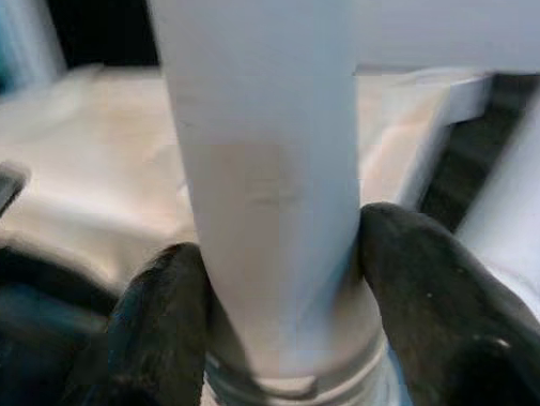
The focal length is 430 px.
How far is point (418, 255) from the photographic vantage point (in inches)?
2.86

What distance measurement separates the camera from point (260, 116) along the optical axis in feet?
0.232

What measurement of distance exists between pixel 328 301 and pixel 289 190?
0.026 metres

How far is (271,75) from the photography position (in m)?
0.069

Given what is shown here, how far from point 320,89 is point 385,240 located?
30 mm

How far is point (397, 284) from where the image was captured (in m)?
0.075

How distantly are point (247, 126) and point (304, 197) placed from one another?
1.6 centimetres

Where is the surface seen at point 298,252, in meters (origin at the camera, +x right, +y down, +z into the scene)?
(0.005, 0.009, 0.081)

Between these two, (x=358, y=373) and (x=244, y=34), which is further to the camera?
(x=358, y=373)

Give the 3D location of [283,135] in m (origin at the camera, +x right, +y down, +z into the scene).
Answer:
(0.002, -0.011, 0.072)

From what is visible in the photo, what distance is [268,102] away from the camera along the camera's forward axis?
0.070 meters

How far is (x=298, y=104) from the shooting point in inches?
2.82

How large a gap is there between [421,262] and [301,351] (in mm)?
32

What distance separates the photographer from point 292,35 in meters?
0.068

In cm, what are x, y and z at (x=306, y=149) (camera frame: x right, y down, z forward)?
(0.6, -0.9, 7.4)

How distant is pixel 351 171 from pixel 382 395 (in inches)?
2.07

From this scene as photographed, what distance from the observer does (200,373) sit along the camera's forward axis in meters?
0.076

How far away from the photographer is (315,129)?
0.074 m
